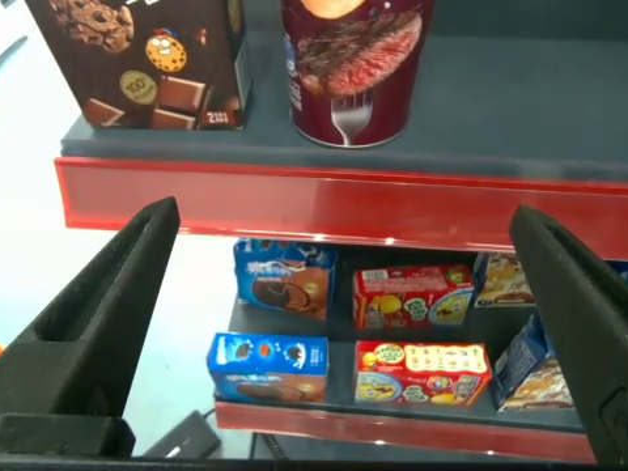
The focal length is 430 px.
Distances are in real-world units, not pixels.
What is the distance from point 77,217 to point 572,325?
0.241 meters

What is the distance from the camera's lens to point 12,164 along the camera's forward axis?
5.259ft

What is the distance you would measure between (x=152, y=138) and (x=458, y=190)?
0.526 ft

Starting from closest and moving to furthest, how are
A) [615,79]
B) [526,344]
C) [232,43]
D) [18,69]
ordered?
[232,43] → [615,79] → [526,344] → [18,69]

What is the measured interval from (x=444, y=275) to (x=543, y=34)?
31.5 cm

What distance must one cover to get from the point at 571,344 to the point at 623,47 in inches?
11.40

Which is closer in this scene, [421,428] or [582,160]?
[582,160]

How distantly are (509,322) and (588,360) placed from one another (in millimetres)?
563

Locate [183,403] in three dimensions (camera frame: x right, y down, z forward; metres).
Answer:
(-0.327, 0.423, 1.061)

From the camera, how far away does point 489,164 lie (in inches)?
8.32

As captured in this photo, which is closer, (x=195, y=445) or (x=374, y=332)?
(x=374, y=332)

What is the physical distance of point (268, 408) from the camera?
522mm

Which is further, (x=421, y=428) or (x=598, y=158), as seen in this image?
(x=421, y=428)

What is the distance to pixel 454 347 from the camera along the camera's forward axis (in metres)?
0.492

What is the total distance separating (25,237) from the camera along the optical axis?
139.4cm

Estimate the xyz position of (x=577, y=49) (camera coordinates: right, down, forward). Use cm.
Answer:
(17.7, -12.5, 28.8)

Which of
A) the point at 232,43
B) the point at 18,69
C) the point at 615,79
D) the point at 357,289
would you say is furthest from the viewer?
the point at 18,69

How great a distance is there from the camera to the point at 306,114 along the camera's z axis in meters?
0.215

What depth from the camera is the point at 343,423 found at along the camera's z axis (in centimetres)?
53.0

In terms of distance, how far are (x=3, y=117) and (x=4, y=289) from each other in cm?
90.0

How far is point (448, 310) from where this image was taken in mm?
567

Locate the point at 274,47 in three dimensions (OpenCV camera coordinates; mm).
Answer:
(-26, -124, 284)

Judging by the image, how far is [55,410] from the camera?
0.222 ft
